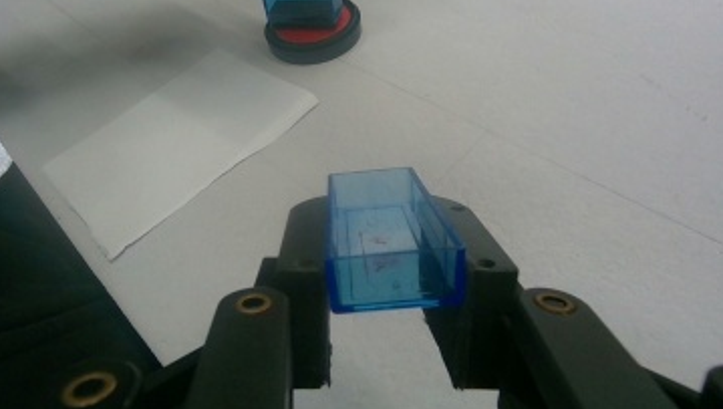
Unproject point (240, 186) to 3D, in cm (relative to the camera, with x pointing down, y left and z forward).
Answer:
(-1.0, 6.8, 24.1)

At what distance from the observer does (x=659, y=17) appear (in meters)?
0.286

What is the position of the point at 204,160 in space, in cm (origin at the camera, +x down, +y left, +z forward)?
(-2.6, 9.4, 25.6)

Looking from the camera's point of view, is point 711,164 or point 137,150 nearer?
point 711,164

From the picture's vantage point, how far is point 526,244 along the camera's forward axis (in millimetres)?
202

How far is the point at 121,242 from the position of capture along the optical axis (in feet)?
0.745

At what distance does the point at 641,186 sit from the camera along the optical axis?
0.214 m

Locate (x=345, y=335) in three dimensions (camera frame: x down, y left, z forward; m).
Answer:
(0.056, 0.007, 0.186)

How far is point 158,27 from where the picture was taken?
1.155 ft

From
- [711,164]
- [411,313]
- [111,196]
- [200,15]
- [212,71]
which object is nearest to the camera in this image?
[411,313]

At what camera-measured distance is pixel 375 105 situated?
268 mm

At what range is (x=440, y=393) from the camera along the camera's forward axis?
0.169 metres

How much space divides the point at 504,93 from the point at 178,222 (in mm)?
199

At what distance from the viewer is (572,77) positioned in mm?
263

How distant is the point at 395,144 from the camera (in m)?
0.247

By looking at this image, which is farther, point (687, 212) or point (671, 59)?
point (671, 59)

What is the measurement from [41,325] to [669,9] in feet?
1.331

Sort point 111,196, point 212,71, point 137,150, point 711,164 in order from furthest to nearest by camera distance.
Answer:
point 212,71, point 137,150, point 111,196, point 711,164

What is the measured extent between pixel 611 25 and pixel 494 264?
27.9 cm

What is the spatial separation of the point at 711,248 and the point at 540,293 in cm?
16.5

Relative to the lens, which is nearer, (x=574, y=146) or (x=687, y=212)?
(x=687, y=212)

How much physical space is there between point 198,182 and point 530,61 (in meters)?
0.213

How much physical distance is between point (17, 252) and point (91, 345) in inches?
3.35
